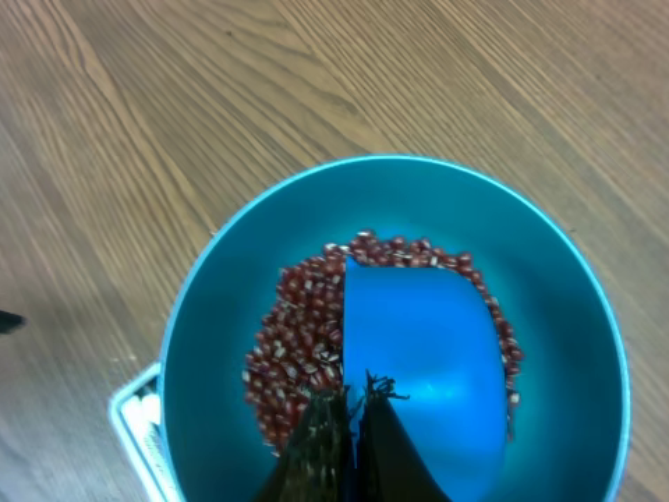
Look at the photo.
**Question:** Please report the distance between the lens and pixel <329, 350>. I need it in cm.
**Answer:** Its depth is about 21.2 cm.

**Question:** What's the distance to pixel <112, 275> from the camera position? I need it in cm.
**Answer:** Maybe 29.0 cm.

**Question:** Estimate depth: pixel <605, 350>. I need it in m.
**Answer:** Around 0.157 m.

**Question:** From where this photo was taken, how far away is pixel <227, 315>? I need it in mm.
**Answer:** It's 202 mm away.

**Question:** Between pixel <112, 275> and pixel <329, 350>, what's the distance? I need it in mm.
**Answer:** About 160 mm, straight-line.

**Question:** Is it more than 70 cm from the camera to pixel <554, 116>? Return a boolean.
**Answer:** false

